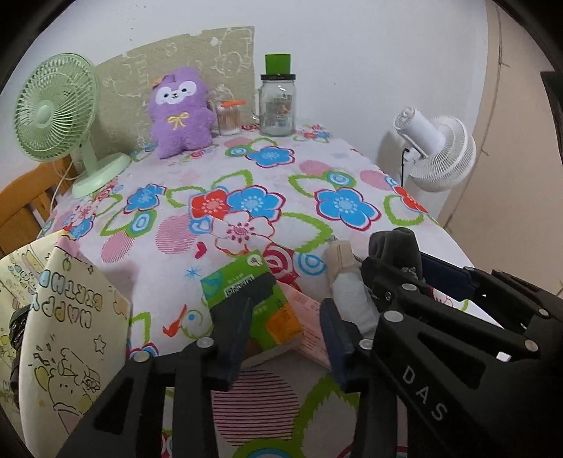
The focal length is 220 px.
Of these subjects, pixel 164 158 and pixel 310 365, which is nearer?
pixel 310 365

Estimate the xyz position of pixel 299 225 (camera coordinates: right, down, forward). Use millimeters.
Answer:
(17, -22, 230)

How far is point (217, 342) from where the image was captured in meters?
0.076

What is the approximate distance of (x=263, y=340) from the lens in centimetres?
12.0

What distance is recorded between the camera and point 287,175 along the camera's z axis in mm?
304

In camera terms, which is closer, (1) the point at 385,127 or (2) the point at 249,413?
(2) the point at 249,413

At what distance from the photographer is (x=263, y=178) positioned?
29.9 cm

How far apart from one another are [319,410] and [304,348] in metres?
0.047

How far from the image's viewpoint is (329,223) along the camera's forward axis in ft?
0.768

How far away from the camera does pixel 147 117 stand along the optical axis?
0.400 meters

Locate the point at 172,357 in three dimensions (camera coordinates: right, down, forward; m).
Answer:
(-0.044, 0.044, 0.070)

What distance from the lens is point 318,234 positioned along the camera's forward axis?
0.221 meters

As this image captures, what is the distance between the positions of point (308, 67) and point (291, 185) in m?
0.424

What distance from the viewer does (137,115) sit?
15.06 inches

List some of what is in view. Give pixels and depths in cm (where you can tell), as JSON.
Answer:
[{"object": "green tissue pack", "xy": [243, 282], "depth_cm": 14.6}, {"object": "swab jar", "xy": [229, 117], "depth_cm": 41.5}, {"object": "glass jar", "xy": [277, 105]}, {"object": "purple plush", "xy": [179, 112], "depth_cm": 33.4}, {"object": "white fan", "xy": [436, 151], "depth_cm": 49.5}, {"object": "pink pack", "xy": [310, 317], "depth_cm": 15.1}]

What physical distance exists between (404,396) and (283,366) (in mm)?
105

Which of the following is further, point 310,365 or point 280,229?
point 280,229

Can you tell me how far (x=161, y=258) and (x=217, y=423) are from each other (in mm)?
163
